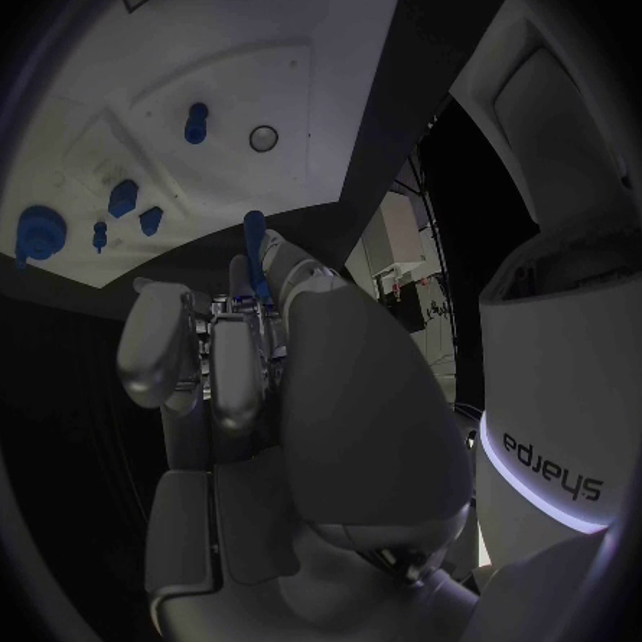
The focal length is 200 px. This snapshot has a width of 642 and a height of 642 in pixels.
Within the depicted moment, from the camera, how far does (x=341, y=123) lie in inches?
5.11

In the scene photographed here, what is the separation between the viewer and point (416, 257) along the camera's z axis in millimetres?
1636

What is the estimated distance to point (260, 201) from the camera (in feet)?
0.625

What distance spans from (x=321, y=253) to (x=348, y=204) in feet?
0.491

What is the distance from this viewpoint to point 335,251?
16.21 inches

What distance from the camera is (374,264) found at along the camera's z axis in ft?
5.247

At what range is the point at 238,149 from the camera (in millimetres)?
121

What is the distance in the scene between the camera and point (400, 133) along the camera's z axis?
150 mm

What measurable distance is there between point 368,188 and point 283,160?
0.417 ft

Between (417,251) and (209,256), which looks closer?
(209,256)

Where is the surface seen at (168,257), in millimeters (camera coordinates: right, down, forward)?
(-212, -72, 214)

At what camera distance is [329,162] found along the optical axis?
17.1 cm

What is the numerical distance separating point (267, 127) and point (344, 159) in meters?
0.089

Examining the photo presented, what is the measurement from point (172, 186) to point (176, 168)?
2.0cm

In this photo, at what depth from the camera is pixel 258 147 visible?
12.6 centimetres

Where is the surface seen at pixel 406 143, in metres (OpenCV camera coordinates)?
(0.091, -0.150, 0.163)

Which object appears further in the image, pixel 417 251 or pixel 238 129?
pixel 417 251

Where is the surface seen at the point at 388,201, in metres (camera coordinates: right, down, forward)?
(0.593, -0.833, 1.521)

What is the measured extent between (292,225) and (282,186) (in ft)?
0.288

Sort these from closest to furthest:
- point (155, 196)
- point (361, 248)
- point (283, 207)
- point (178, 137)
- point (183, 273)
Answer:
point (178, 137) < point (155, 196) < point (283, 207) < point (183, 273) < point (361, 248)

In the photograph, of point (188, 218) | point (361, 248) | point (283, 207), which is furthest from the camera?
point (361, 248)
